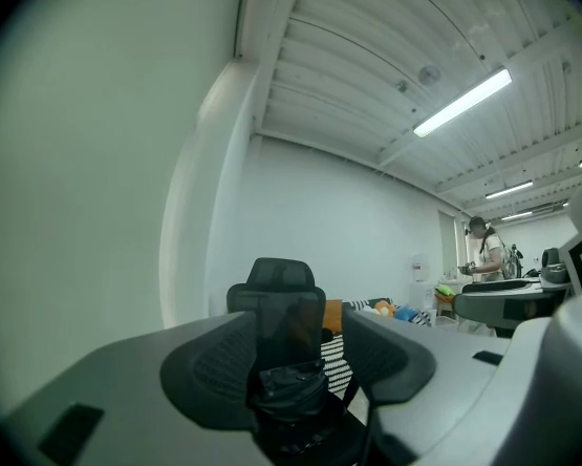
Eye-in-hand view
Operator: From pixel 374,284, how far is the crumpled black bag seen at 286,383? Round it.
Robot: Approximately 7 feet
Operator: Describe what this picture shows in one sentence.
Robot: A wide-angle view past dark gripper fingers shows a white-walled room with a pale tabletop, a black office chair, some colourful soft items in the background, and someone standing on the right under bright ceiling lights.
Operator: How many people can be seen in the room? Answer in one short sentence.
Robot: There is one person in the room.
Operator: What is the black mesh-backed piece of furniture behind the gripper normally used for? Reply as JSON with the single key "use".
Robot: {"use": "sitting on"}
